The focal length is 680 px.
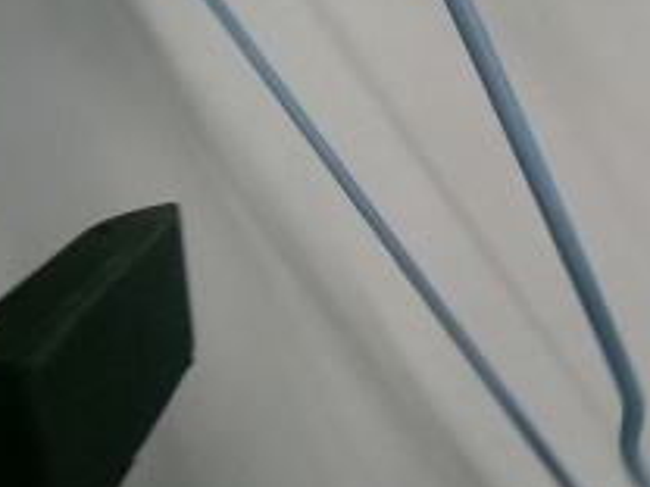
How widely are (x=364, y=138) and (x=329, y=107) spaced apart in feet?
0.07

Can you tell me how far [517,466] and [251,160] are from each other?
0.15m

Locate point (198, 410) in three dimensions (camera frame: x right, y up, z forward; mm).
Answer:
(-42, -57, 245)

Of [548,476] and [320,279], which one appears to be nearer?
[548,476]

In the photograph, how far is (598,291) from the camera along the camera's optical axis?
239 millimetres

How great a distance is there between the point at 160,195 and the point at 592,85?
0.18 m

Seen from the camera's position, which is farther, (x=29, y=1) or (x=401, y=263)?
(x=29, y=1)

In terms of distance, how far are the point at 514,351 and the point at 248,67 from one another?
0.508 feet

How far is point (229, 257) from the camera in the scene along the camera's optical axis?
0.850 feet

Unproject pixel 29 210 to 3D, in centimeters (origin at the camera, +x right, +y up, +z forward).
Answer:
(-11.0, 1.3, 27.3)

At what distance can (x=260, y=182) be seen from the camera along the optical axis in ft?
0.88

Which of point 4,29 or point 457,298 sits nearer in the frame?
point 457,298

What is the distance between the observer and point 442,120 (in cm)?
26.6

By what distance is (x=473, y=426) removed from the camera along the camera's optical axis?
23.2 centimetres

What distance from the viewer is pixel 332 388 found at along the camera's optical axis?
241mm

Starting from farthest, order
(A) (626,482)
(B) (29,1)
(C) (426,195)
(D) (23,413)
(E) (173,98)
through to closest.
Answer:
(B) (29,1) → (E) (173,98) → (C) (426,195) → (A) (626,482) → (D) (23,413)

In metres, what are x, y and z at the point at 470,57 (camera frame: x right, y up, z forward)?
(0.060, 0.077, 0.273)

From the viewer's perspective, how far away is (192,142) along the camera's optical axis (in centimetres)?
27.5

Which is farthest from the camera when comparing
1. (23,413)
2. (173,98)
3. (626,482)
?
(173,98)

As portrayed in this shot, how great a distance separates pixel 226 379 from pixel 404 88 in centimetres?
13.1

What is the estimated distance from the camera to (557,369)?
9.19 inches

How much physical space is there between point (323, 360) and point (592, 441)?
0.10m

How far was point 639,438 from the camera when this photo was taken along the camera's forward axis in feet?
0.73
